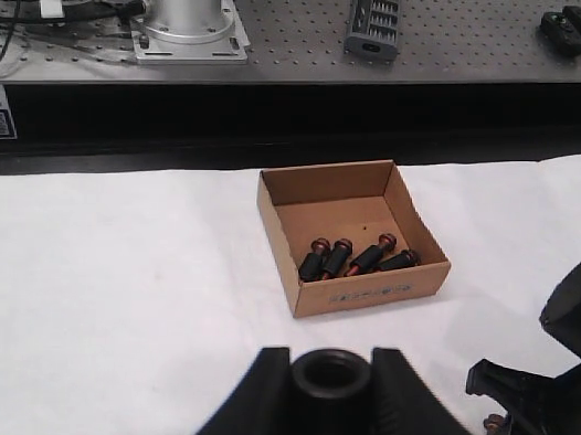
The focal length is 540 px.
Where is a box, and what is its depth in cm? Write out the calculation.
Pixel: (356, 201)
Endpoints: (271, 246), (420, 219)
Apparent size = sqrt((420 - 271)^2 + (246 - 219)^2) = 151 px
True size: about 15.5 cm
Distance = focal length * true size / apparent size = 540 * 15.5 / 151 = 55.4 cm
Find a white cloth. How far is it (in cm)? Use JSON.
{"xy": [128, 298], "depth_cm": 48.2}
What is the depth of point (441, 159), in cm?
71.2
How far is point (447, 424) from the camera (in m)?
0.09
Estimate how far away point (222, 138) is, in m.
0.67
